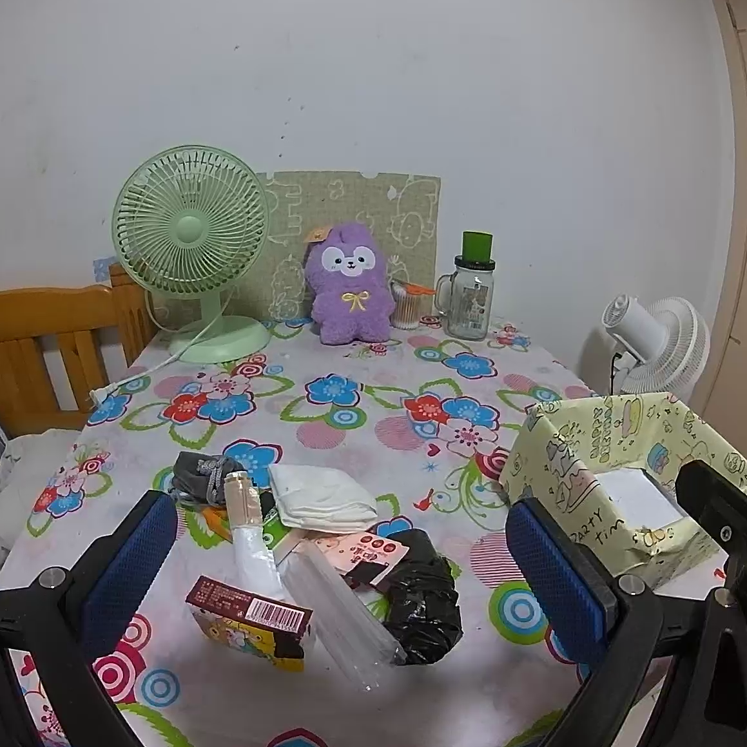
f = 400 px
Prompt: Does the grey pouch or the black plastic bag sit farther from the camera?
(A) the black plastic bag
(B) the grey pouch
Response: B

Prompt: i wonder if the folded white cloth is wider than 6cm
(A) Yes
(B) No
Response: A

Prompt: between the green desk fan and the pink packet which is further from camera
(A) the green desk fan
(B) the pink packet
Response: A

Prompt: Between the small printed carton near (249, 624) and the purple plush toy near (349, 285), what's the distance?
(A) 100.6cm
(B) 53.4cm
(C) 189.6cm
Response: B

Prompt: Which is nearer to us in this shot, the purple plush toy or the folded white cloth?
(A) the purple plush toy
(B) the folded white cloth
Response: B

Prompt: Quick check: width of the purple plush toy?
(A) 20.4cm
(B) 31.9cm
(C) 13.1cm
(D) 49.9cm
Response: C

